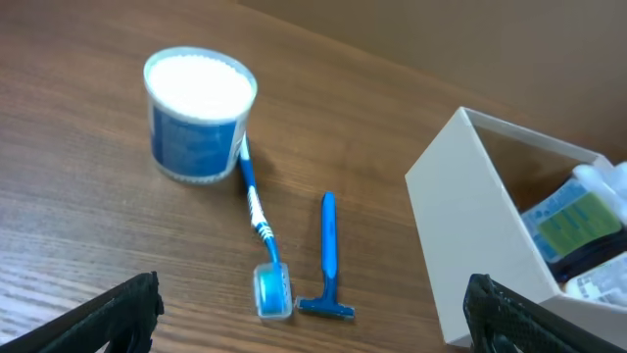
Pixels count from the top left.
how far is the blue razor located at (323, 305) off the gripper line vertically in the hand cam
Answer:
Down by 11.2 centimetres.
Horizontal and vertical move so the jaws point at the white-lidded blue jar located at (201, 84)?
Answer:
Left by 8.3 centimetres, then up by 3.1 centimetres.
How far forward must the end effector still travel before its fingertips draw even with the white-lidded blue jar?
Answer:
Approximately 16.9 centimetres.
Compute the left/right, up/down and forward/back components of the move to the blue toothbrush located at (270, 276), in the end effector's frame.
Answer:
Left by 3.1 centimetres, then down by 9.3 centimetres, then forward by 10.4 centimetres.
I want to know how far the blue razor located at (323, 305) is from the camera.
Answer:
Approximately 22.9 centimetres.
